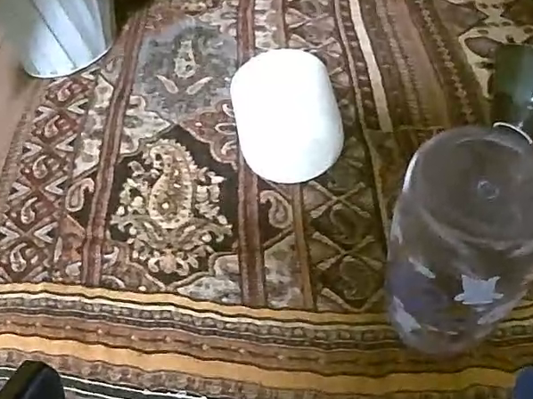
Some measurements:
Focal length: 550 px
Input: Which side edge of the image is the sunflower vase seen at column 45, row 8 close to, right or left?
Output: left
Input: In this photo, which edge of the sunflower vase faces toward the white cup: left or right?
Output: right
